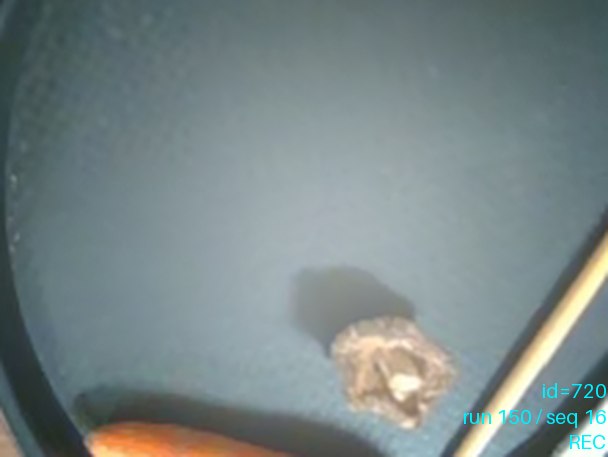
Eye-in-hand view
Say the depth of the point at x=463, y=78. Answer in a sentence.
The depth is 322 mm.
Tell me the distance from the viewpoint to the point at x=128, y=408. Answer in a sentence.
It's 322 mm away.
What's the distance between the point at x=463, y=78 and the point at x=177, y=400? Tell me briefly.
Roughly 154 mm.
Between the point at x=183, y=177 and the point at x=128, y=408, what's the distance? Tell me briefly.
Roughly 87 mm in a straight line.
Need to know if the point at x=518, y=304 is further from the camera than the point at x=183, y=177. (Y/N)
Y
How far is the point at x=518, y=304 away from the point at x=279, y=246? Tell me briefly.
roughly 97 mm
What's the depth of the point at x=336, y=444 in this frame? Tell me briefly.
Maybe 349 mm.
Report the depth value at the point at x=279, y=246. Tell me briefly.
Approximately 321 mm.
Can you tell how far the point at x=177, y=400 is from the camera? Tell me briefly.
Looks like 327 mm.
